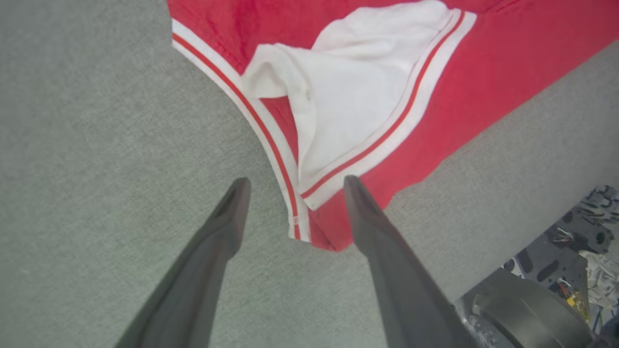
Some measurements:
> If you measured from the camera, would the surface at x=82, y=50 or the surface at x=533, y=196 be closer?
The surface at x=82, y=50.
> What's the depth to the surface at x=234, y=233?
About 8.6 cm.
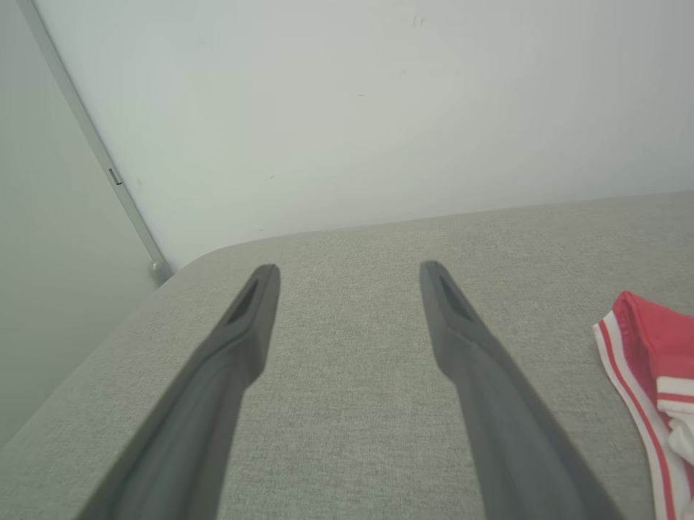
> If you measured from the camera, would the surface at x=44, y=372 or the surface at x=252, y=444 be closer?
The surface at x=252, y=444.
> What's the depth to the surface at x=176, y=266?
About 91.4 cm.
